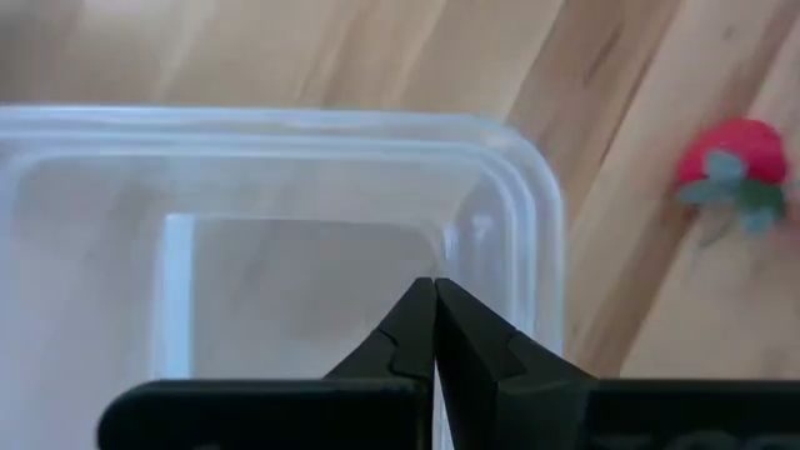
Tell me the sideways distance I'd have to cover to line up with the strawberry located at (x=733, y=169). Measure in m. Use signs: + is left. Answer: -0.121
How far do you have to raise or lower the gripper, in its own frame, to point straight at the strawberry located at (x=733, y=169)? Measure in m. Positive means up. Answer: 0.023
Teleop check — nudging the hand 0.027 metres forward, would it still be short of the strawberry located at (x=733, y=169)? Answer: yes
